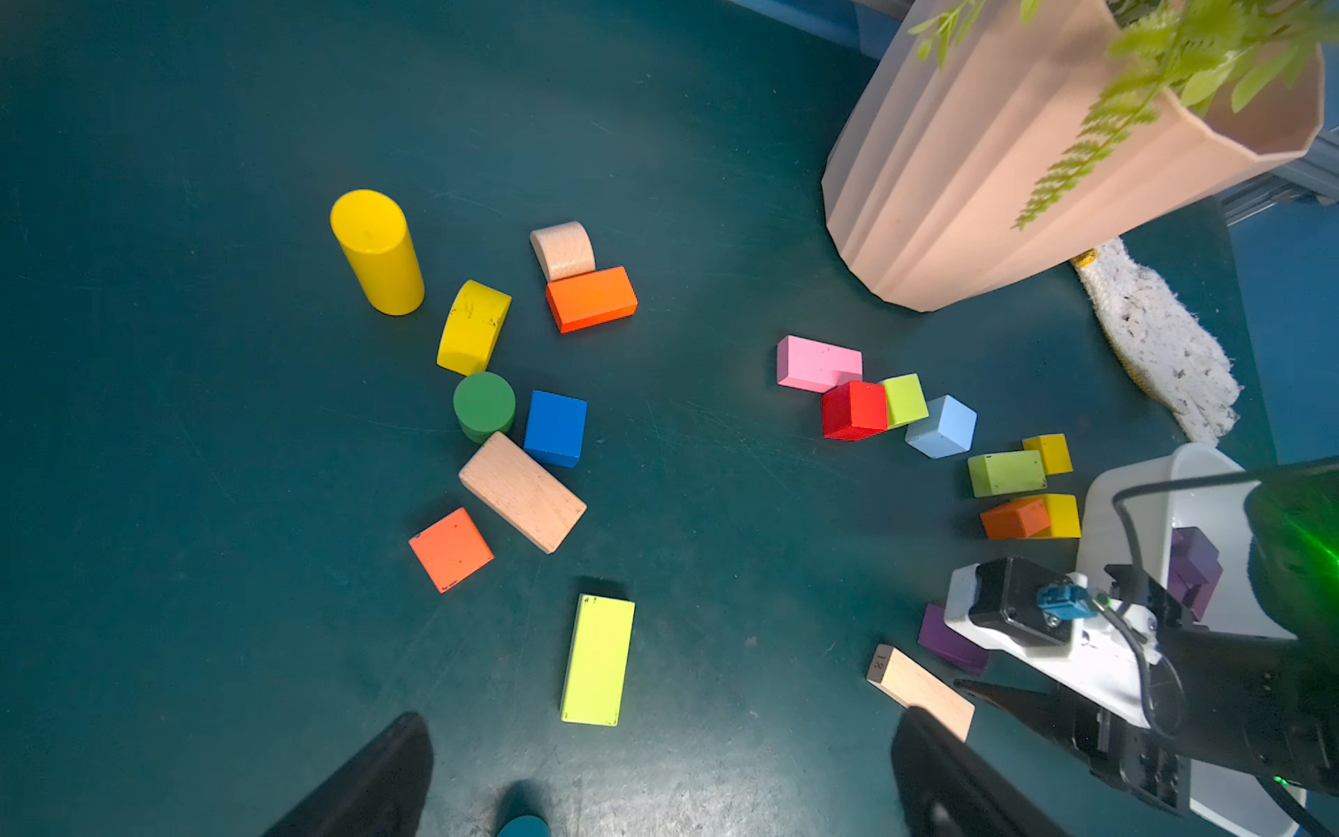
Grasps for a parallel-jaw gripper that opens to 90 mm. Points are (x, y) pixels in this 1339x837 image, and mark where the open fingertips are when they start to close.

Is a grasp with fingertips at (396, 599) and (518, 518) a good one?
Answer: No

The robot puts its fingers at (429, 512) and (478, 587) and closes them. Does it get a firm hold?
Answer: Yes

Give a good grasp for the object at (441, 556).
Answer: [[386, 508], [521, 587]]

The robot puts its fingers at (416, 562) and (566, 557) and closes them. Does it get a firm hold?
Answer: No

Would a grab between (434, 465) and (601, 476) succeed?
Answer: Yes

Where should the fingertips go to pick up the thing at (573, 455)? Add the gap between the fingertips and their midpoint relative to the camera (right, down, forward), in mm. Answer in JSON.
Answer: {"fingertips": [[444, 466], [593, 471]], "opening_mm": 80, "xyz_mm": [-76, 7, 259]}

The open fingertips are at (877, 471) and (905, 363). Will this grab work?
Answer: No

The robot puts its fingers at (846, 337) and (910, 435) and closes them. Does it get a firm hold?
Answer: No

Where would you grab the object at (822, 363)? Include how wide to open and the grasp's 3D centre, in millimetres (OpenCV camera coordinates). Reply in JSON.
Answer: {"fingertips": [[792, 329], [860, 445]], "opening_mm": 90, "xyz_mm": [116, -44, 327]}

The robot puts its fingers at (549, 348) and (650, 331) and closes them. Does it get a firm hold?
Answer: No

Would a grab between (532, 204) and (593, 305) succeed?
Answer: No

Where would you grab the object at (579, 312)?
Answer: [[508, 251], [651, 301]]

